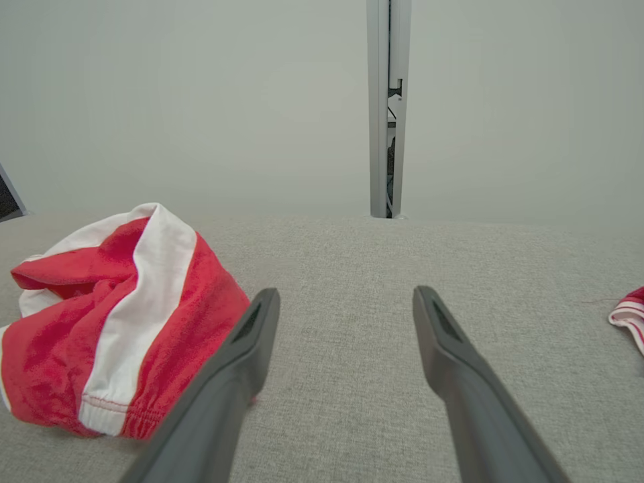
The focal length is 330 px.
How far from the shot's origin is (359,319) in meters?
0.246

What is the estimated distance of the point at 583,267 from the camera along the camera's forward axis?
0.287m

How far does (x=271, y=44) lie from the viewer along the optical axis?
531 mm

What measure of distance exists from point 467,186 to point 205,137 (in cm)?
50.5

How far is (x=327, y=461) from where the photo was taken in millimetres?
166

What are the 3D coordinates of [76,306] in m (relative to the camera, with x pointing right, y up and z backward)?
(-0.140, -0.038, -0.193)

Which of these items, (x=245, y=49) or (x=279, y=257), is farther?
(x=245, y=49)

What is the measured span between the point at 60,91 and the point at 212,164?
337 mm

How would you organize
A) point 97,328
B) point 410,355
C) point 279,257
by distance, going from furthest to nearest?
point 279,257, point 410,355, point 97,328

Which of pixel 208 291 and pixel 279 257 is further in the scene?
pixel 279 257

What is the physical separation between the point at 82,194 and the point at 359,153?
68.0 cm

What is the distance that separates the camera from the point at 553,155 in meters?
0.515

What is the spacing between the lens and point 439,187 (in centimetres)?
59.6

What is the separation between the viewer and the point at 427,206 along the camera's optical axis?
624mm

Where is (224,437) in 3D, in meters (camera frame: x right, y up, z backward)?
(-0.020, -0.040, -0.067)

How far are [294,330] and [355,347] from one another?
0.154ft

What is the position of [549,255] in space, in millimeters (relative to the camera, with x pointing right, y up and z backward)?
(224, -14, -311)

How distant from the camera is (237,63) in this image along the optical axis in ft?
1.834

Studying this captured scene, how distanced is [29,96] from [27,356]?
30.67 inches

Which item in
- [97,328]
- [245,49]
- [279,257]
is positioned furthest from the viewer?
[245,49]

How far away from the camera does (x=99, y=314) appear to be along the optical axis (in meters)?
0.170

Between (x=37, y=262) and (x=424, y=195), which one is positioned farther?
(x=424, y=195)

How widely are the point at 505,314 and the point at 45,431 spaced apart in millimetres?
308
